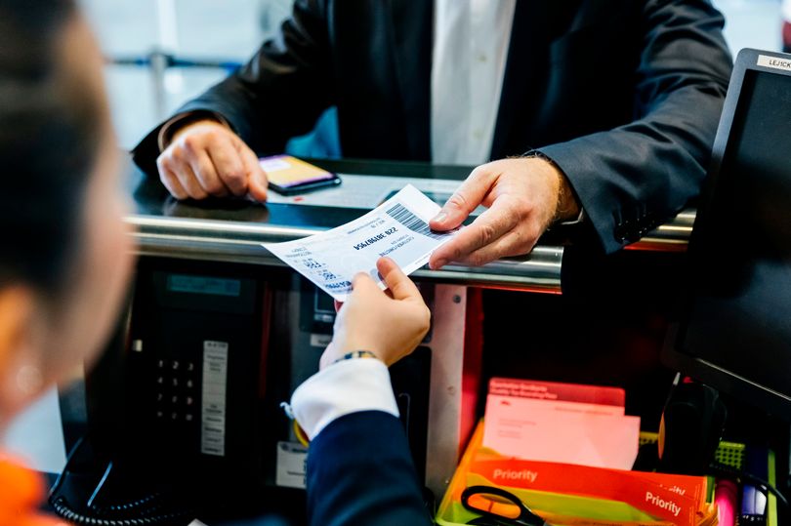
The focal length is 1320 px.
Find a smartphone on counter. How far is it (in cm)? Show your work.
Location: (296, 175)
Edges: (261, 167), (340, 182)
Size in the image = sqrt((340 - 261)**2 + (182 - 167)**2) = 80 px
True size ~ 9.5 cm
Depth = focal length * true size / size in the image = 1320 * 9.5 / 80 = 156.8 cm
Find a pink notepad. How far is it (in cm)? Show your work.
Location: (562, 431)
Edges: (485, 420), (638, 441)
Size in the image = sqrt((638 - 485)**2 + (441 - 420)**2) = 154 px
True size ~ 16.7 cm
Depth = focal length * true size / size in the image = 1320 * 16.7 / 154 = 143.1 cm
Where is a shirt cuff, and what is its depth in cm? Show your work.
Location: (343, 393)
Edges: (291, 410), (389, 378)
Size in the image = sqrt((389 - 291)**2 + (410 - 378)**2) = 103 px
True size ~ 9.2 cm
Depth = focal length * true size / size in the image = 1320 * 9.2 / 103 = 117.9 cm
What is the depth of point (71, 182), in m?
0.906
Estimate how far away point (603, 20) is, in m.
1.789
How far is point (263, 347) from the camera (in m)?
1.448
